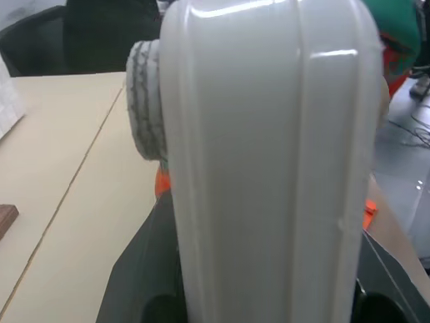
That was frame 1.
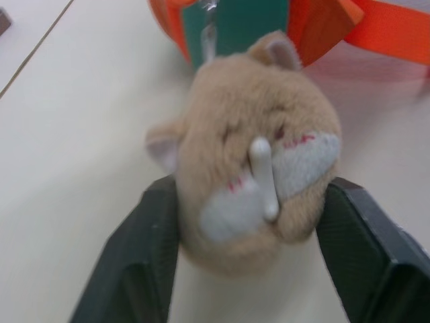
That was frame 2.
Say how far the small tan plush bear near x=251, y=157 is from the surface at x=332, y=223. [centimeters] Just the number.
3
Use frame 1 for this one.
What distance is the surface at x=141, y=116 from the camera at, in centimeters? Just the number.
6
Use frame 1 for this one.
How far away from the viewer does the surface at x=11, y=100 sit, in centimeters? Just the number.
48
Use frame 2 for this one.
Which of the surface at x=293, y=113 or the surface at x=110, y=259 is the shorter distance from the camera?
surface at x=110, y=259
